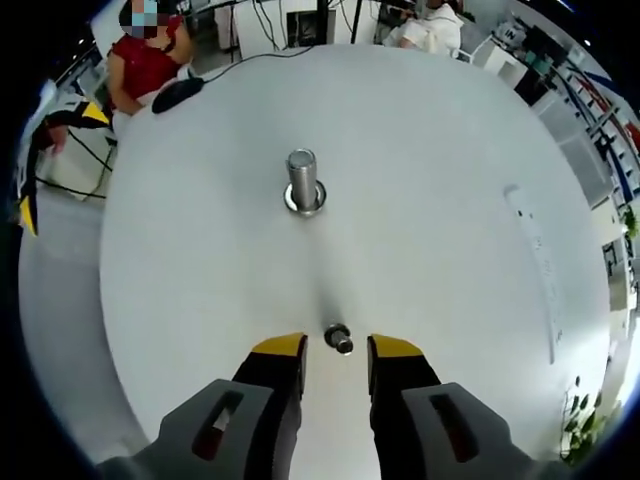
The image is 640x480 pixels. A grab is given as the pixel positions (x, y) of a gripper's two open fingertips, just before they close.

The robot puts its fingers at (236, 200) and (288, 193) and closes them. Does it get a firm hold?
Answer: No

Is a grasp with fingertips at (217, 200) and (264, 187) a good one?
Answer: No

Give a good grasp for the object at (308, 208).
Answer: [[276, 186], [329, 180]]

